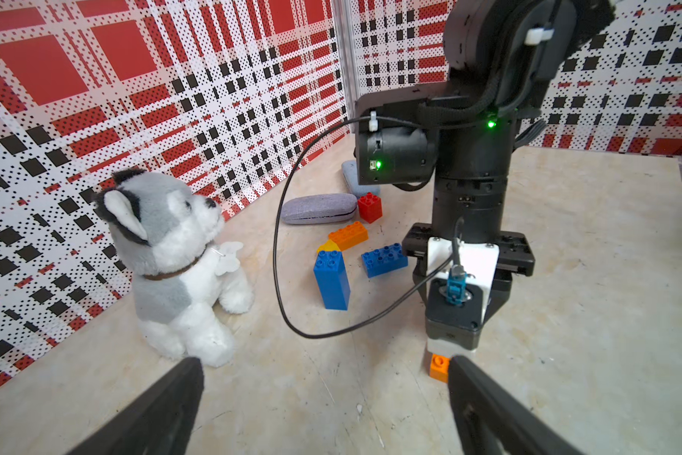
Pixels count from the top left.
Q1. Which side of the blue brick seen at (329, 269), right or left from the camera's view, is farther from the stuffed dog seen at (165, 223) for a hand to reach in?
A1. Right

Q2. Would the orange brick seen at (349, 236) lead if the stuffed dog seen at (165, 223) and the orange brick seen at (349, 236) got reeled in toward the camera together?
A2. No

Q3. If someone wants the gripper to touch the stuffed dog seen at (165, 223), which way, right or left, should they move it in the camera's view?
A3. Left

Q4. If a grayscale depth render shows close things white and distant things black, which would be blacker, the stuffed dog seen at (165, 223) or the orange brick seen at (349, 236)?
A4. The orange brick

